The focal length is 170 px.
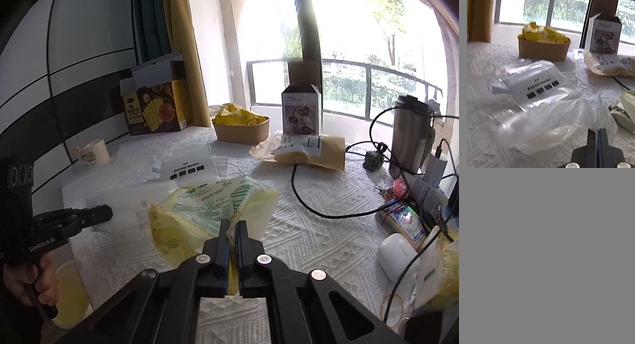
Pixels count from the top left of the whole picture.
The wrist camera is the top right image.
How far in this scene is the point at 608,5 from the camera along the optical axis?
51.5cm

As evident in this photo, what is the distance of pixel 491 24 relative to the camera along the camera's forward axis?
2.076 ft

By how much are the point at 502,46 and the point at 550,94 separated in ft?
1.217

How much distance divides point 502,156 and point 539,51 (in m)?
0.348

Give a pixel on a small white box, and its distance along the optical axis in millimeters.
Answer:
(604,34), 482 millimeters

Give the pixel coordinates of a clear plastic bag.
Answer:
(553,122)

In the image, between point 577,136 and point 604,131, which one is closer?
point 604,131

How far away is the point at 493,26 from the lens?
7.279ft

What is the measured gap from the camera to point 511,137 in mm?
222

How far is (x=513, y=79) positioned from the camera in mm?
307

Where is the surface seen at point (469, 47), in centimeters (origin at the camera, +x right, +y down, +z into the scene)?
(-30.0, -12.8, 54.8)

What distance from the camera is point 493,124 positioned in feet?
0.808

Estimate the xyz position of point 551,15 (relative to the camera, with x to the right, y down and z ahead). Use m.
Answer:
(-0.032, -0.915, 2.159)

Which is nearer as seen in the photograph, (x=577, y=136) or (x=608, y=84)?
(x=577, y=136)

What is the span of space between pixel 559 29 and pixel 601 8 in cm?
177.2

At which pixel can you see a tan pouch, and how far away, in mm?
(616, 64), 415 mm

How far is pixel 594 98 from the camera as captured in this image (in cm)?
33.4

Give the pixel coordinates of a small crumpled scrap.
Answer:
[622,115]

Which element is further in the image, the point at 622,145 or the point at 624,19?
the point at 624,19

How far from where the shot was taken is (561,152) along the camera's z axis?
0.210 m

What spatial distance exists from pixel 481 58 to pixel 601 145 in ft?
1.524
